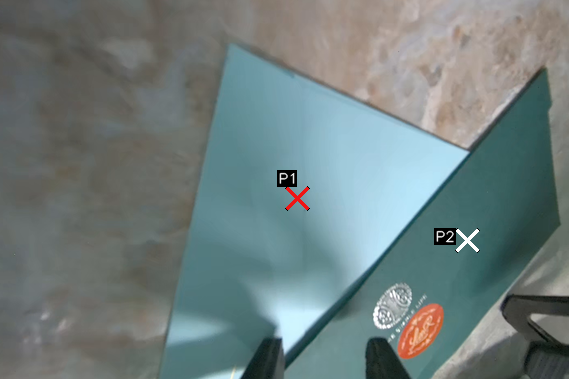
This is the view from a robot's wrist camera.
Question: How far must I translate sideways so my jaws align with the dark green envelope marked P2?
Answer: Right: 7.1 cm.

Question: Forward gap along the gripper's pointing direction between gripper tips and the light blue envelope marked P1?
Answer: 1.0 cm.

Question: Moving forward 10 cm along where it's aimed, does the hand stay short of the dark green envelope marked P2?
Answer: No.

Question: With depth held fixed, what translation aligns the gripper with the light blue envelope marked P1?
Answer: Left: 0.8 cm and up: 5.0 cm.

